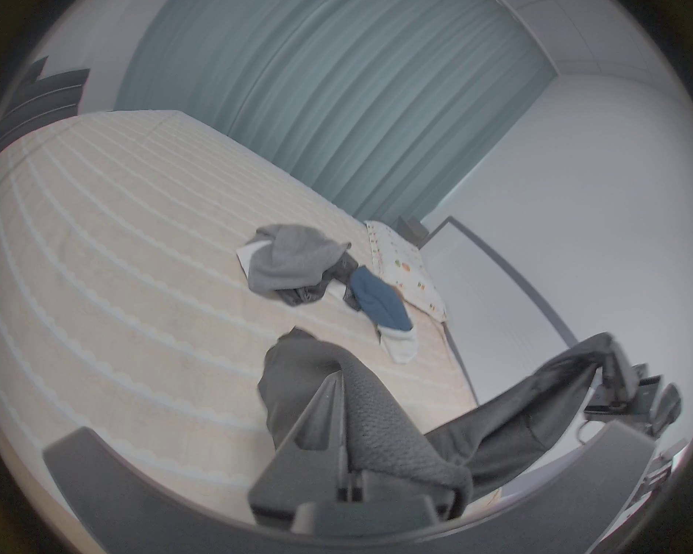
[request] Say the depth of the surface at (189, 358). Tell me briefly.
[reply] Maybe 204 millimeters.
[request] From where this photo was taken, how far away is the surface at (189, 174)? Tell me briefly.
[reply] About 442 millimeters from the camera.
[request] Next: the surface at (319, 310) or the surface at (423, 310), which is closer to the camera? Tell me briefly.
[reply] The surface at (319, 310).
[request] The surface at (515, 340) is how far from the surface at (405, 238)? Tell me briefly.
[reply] Roughly 1100 millimeters in a straight line.
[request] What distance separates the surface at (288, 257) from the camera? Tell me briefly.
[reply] Roughly 365 millimeters.
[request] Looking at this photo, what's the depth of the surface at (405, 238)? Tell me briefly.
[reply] Estimated at 1492 millimeters.
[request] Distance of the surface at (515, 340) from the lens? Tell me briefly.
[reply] Its depth is about 562 millimeters.
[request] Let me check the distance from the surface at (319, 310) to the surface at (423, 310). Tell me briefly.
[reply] About 579 millimeters.
